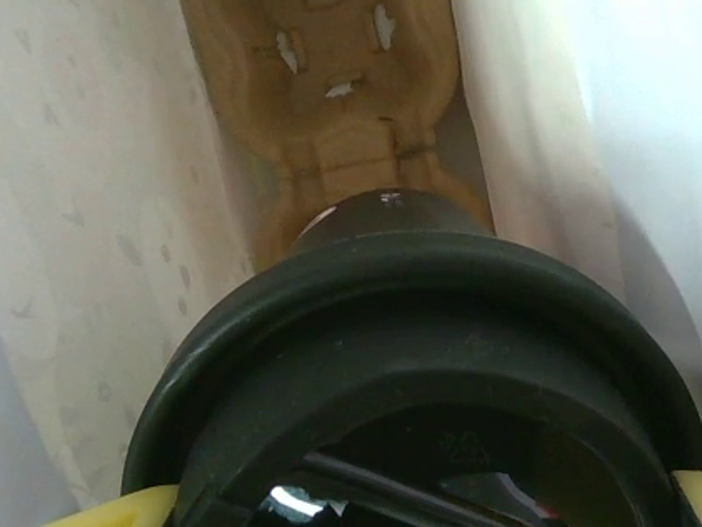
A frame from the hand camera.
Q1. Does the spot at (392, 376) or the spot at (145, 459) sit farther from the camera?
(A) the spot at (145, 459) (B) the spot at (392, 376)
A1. (A) the spot at (145, 459)

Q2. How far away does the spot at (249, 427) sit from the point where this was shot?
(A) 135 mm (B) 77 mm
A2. (B) 77 mm

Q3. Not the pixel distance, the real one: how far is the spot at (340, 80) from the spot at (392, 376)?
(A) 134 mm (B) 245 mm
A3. (B) 245 mm

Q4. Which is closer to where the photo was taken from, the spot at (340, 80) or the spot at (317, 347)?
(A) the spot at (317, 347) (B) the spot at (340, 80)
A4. (A) the spot at (317, 347)

